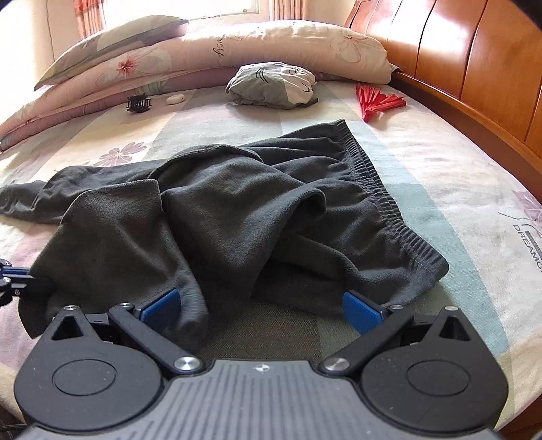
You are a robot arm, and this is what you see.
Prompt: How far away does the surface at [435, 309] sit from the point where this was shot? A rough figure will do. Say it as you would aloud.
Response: One hundred sixty-seven millimetres

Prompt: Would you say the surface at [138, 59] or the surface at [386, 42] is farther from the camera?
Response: The surface at [386, 42]

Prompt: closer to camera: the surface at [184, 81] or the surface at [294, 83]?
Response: The surface at [294, 83]

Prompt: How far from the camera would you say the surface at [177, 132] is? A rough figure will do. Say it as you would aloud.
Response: Four hundred forty-six millimetres

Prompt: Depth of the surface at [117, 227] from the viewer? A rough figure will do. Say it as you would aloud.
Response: One hundred forty-five millimetres

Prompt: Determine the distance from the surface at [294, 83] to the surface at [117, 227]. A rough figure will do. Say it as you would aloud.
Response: Five hundred eleven millimetres

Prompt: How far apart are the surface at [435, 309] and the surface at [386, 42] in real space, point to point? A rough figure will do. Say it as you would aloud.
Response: One thousand one hundred forty-eight millimetres

